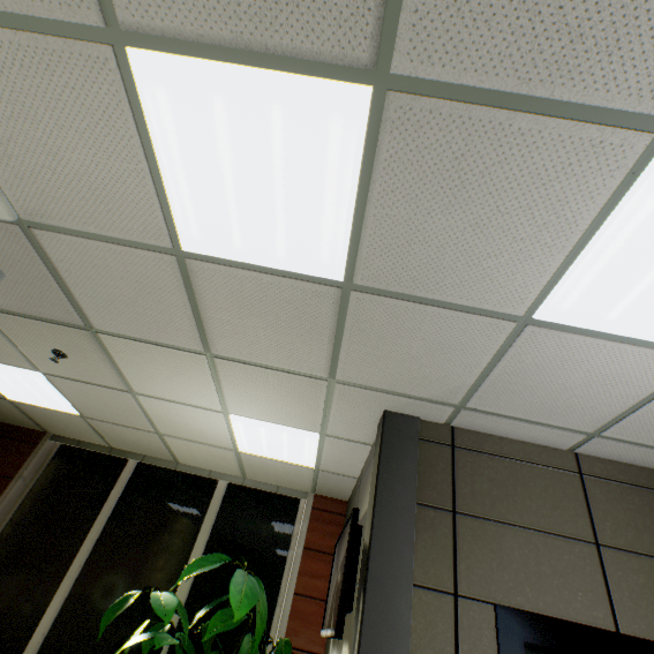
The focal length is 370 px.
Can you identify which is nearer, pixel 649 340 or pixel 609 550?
pixel 649 340

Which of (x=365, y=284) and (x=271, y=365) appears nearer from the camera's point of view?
(x=365, y=284)

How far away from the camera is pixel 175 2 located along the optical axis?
51.5 inches

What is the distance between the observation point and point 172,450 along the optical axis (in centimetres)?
490

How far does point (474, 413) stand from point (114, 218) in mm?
2750

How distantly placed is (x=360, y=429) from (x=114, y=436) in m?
3.57

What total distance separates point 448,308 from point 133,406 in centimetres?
356

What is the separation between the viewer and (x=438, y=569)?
235 centimetres

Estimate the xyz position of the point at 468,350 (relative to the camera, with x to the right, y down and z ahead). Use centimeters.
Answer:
(89, 15, 231)

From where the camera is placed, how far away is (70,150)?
182 cm

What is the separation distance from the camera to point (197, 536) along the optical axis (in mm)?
4791

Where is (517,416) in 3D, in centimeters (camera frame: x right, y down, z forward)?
(143, 68, 275)

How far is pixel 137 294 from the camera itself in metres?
2.54

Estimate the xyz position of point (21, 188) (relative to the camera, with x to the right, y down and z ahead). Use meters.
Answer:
(-1.67, -0.75, 2.05)

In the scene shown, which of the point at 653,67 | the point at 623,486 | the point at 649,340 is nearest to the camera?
the point at 653,67

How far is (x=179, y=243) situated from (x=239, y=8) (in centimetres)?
118

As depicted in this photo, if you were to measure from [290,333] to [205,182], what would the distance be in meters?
1.10

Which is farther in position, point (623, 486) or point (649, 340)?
point (623, 486)

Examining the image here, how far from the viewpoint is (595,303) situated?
187cm

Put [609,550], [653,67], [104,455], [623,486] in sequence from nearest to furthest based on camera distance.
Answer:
[653,67] → [609,550] → [623,486] → [104,455]

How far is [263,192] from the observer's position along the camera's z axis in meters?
1.78

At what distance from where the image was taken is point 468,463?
283 centimetres

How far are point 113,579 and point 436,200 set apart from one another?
560 centimetres
